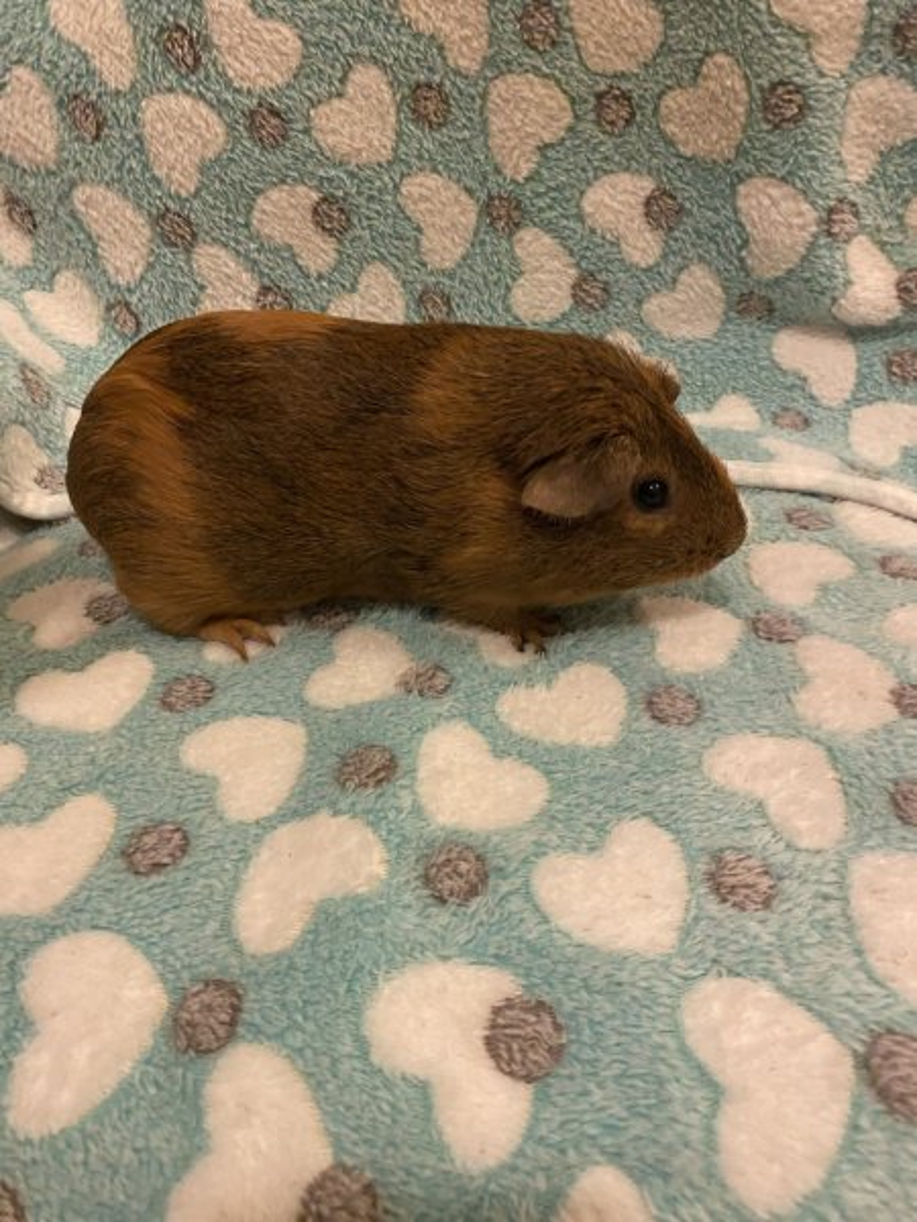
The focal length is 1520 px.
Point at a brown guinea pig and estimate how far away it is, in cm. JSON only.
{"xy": [392, 471], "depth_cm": 54.9}
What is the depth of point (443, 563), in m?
0.564
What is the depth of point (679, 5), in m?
0.663
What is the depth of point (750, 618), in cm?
59.0
